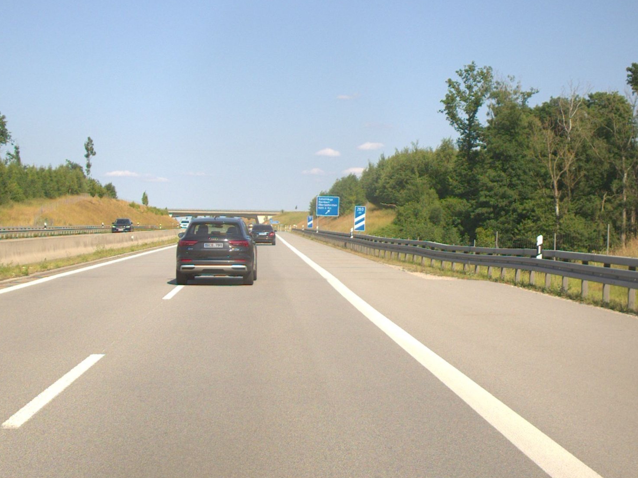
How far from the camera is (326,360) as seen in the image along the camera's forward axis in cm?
1647

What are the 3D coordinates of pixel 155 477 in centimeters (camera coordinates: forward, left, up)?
(880, 97, -141)

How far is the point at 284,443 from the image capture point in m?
10.3

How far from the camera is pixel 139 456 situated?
9.59m

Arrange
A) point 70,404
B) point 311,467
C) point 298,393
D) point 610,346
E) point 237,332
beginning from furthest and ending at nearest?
point 237,332 > point 610,346 > point 298,393 > point 70,404 > point 311,467

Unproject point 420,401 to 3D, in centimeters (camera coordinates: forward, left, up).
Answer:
(1283, -87, -139)

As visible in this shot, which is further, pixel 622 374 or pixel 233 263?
pixel 233 263

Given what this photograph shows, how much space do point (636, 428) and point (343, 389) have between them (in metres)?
3.22

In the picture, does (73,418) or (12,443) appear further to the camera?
(73,418)

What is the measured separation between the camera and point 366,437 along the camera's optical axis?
34.8 ft

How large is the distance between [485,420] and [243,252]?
21.0m

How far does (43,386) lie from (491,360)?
5.39m

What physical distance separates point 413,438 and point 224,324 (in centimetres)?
1153

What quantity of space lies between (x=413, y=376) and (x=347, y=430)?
3.91 meters

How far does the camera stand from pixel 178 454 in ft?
32.0

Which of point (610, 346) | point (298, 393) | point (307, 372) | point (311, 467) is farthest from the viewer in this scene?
point (610, 346)

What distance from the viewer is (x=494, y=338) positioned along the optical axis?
64.7 feet

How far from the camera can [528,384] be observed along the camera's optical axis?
14.1 metres

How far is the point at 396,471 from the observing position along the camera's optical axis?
363 inches

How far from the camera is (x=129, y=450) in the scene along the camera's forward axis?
9.88m

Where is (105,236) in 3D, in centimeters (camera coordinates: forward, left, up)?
(6384, 921, 11)

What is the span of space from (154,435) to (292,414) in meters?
1.61

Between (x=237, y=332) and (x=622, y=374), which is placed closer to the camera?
(x=622, y=374)
